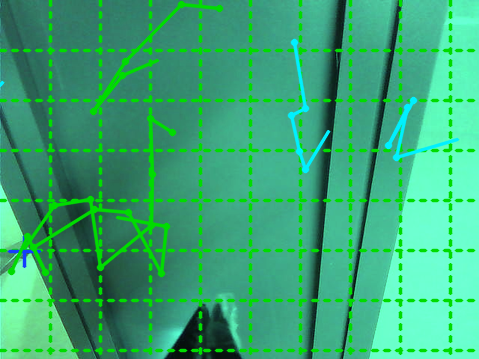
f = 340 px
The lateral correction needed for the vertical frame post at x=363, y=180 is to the right.
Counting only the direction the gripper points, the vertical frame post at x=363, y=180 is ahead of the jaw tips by 16cm.
